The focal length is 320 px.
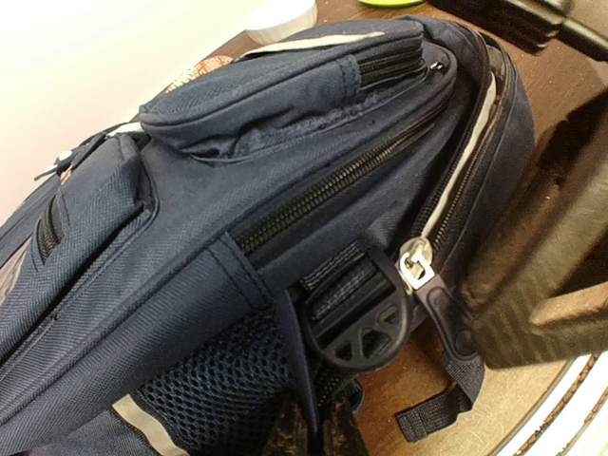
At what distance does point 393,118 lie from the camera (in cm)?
9.9

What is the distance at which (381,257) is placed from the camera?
93 mm

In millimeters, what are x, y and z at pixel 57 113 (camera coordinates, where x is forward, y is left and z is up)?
(431, 470, 228)

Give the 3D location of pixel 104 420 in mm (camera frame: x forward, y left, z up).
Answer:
(84, 74, -65)

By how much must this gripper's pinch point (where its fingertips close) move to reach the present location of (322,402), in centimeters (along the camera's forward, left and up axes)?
(-1.3, -0.2, 0.7)

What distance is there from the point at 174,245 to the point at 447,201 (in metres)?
0.09

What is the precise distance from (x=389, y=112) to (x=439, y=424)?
0.21 meters

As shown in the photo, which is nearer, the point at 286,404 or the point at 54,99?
the point at 286,404

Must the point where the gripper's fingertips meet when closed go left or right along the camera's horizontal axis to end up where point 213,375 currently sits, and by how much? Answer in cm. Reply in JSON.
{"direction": "left", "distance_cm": 3.2}

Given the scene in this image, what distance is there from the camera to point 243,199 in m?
0.08

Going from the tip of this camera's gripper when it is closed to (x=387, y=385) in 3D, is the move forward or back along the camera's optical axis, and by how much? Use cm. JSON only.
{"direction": "forward", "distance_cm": 12.4}

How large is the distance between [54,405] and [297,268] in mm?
89

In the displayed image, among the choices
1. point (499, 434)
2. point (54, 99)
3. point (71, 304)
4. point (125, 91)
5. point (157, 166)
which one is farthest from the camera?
point (125, 91)

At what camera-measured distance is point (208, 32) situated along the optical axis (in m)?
0.53

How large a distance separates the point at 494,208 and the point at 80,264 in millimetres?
145

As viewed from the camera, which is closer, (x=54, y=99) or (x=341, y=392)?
(x=341, y=392)

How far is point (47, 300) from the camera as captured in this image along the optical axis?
0.07m

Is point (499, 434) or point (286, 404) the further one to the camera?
point (499, 434)

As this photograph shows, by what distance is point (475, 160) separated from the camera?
105mm

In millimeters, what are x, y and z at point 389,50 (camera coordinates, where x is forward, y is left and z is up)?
(97, -28, 66)

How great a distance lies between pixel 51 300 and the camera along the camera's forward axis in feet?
0.25

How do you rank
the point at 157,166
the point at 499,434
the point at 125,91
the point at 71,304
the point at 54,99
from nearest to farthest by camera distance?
the point at 71,304 → the point at 157,166 → the point at 499,434 → the point at 54,99 → the point at 125,91

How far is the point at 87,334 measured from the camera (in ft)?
0.23

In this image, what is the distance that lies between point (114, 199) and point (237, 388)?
0.227 ft

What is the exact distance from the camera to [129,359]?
76 millimetres

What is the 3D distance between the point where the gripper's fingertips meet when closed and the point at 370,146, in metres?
0.08

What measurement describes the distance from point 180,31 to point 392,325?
646 millimetres
